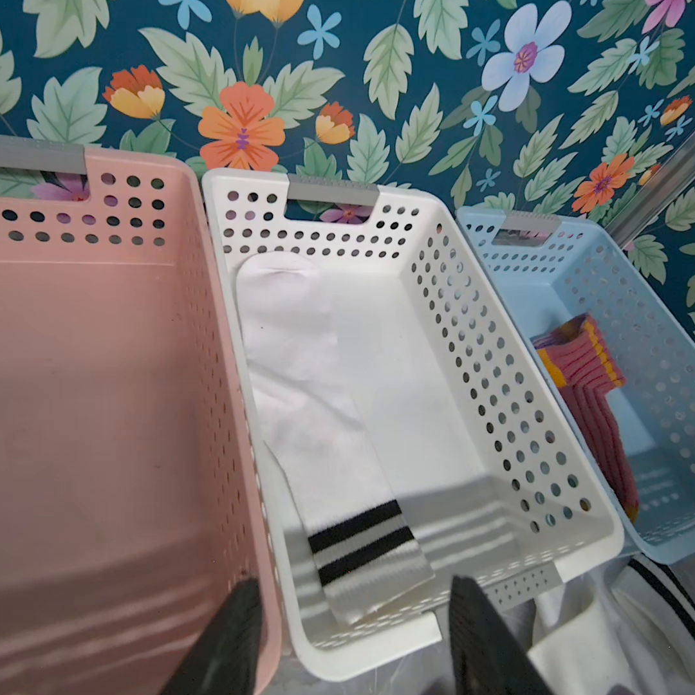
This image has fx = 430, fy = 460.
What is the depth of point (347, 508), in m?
0.287
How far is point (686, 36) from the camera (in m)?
0.449
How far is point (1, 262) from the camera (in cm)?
29.4
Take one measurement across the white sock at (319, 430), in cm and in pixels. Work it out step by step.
Actual span: about 26.5 cm
Edges: (254, 256), (384, 603)
Span in the image = sqrt((384 - 254)^2 + (603 - 256)^2) = 371 px
